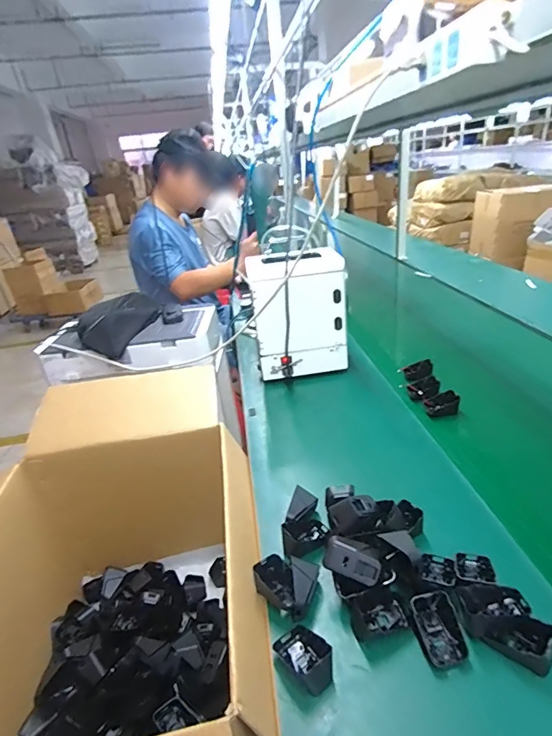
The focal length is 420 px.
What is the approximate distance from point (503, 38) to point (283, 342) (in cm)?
67.9

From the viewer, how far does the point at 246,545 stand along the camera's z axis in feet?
1.907

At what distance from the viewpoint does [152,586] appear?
819 mm

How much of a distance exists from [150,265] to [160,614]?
123.1 cm

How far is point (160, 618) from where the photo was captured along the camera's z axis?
74.2cm

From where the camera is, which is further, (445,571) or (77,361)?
(77,361)

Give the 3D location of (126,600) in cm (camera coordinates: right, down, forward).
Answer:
(-29.0, 45.4, 80.5)

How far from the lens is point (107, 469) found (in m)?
0.842

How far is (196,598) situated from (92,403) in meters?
0.421

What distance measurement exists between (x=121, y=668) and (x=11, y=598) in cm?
19.5

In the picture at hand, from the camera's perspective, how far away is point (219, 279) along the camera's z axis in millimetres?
1644

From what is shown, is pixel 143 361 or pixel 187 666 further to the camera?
pixel 143 361

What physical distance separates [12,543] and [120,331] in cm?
53.8

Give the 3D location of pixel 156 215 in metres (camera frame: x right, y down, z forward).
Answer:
(-0.449, -0.571, 1.703)

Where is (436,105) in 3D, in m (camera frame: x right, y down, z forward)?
(0.700, -1.127, 1.917)

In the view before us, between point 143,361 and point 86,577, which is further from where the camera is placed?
point 143,361

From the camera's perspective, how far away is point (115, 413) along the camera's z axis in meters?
0.811

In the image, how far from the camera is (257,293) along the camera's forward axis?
3.333ft

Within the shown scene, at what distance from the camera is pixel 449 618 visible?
1.454 ft

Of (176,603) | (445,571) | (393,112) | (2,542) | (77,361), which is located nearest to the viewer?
(445,571)

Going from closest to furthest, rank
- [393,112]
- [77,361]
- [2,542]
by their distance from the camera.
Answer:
[2,542] < [77,361] < [393,112]

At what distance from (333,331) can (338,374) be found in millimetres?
115

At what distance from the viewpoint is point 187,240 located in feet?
6.181
